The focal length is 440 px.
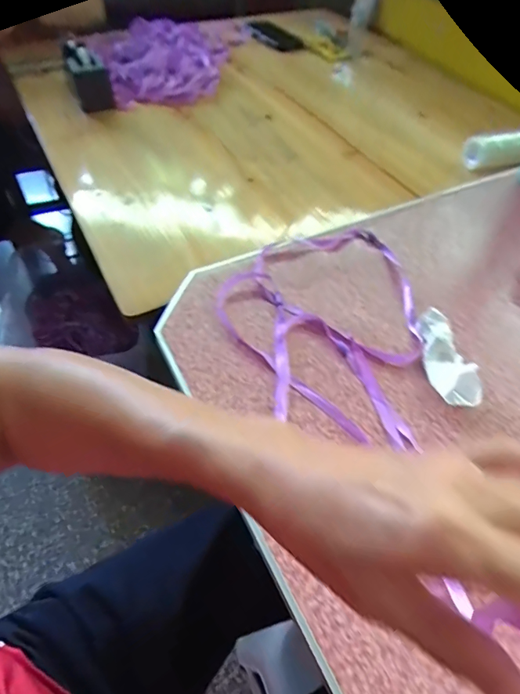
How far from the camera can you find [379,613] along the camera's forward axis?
0.565 feet

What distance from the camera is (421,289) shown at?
1.631 ft

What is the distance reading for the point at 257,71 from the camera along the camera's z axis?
2.628 ft

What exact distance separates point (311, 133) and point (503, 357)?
489 millimetres

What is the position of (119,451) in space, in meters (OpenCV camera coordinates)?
(-0.088, 0.065, 0.277)

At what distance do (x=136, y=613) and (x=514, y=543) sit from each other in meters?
0.41

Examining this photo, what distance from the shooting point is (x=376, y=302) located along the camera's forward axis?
0.48 metres

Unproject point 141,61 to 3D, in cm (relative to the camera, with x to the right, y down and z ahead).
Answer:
(-19.6, -47.3, 73.5)

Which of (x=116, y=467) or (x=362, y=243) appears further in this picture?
(x=362, y=243)

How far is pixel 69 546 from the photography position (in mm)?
1009

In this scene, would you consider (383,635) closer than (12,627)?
Yes

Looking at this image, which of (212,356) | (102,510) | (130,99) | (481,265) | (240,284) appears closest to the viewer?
(212,356)

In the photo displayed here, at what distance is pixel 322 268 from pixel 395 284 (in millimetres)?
84

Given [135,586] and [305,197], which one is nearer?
[135,586]

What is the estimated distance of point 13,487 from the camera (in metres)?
1.05

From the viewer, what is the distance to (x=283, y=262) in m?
0.51

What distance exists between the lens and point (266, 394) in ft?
1.34

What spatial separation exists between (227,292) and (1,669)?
38.1 centimetres

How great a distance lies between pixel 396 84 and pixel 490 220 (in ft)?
1.42

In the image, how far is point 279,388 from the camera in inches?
16.21

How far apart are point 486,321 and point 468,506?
1.197ft

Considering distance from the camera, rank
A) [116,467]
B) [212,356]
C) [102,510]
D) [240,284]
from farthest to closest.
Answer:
[102,510] → [240,284] → [212,356] → [116,467]

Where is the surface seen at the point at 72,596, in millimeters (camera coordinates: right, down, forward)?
(-193, 257, 457)
